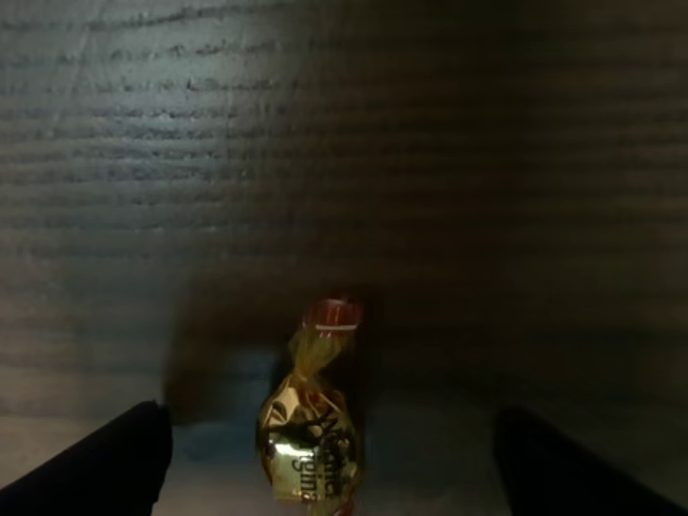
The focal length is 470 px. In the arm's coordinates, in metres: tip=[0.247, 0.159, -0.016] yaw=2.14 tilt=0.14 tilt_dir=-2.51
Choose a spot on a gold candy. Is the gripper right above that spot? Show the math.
Gold candy: at (307, 439)
Where the gripper would land: (340, 406)
Offset right in the picture ≈ -0.006 m
Offset up in the picture ≈ 0.003 m
Picture right, in the arm's axes = (cos(yaw), sin(yaw)) = (cos(2.14), sin(2.14)) = (-0.539, 0.842)
Picture up, in the arm's axes = (-sin(yaw), cos(yaw)) = (-0.842, -0.539)
Move = offset right × picture right + offset up × picture up = -0.006 × (-0.539, 0.842) + 0.003 × (-0.842, -0.539) = (0.001, -0.007) m
Target = tip + move = (0.247, 0.159) + (0.001, -0.007) = (0.248, 0.152) m
Distance to move = √(0.001² + (-0.007)²) = 0.007 m
Lined up (within 0.02 m)? 0.007 < 0.02, so yes
